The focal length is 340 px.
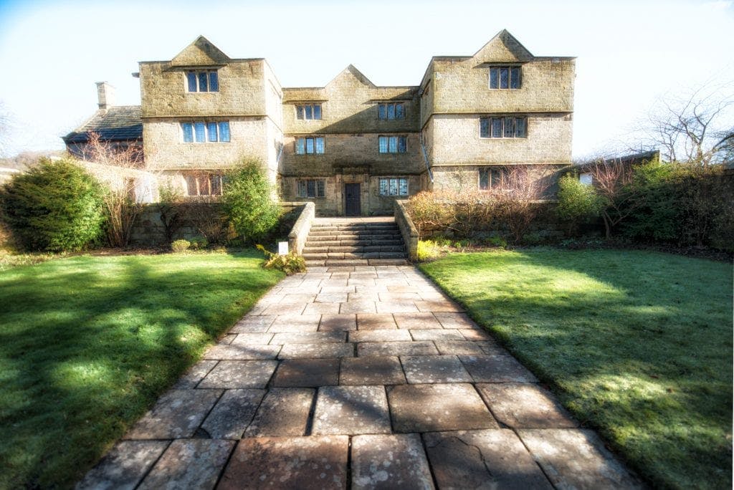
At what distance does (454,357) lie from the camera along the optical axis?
3.77 m

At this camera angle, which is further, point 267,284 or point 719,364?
point 267,284

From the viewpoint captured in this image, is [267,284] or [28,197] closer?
[267,284]

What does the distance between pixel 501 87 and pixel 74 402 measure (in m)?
21.4

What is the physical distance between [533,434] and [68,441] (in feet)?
10.7

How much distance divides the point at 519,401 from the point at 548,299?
128 inches

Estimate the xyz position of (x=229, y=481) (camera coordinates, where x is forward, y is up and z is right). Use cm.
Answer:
(204, -144, -83)

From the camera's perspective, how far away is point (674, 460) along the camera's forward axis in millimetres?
2094

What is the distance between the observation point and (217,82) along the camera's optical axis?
18.5m

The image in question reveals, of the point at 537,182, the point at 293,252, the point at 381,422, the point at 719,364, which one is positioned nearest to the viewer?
the point at 381,422

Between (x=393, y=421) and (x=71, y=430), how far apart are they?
2337mm

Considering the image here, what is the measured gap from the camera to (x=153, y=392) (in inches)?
120

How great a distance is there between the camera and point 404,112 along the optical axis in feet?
71.9

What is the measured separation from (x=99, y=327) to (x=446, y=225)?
404 inches

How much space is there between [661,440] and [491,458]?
1181 millimetres

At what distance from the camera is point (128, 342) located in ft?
12.7

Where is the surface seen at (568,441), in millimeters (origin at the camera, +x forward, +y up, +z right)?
(2369, -1389, 1425)

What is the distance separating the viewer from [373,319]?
5.05 m

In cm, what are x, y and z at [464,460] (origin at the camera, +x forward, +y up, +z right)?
(218, -140, 63)

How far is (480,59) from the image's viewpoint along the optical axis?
1841 cm

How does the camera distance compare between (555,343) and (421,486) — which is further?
(555,343)

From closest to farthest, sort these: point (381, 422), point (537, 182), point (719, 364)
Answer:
point (381, 422) < point (719, 364) < point (537, 182)

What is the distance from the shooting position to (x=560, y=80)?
18.6 meters
